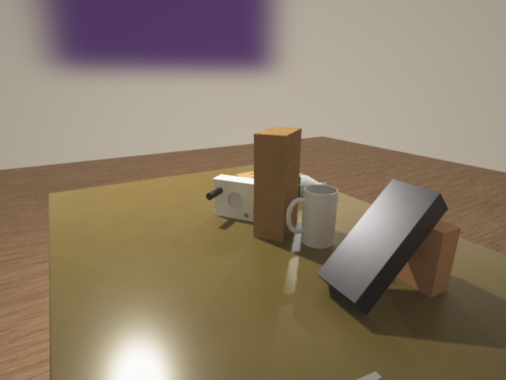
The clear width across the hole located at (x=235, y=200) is 43 millimetres.
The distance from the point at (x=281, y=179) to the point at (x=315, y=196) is 72 millimetres.
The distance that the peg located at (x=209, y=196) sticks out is 49 millimetres.
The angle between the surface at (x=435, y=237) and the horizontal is 90 deg.
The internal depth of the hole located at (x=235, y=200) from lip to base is 12 millimetres.
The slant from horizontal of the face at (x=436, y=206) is 89 deg.
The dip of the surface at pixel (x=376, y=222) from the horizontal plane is 43 deg.
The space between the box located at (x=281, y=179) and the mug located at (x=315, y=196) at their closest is 5 millimetres.
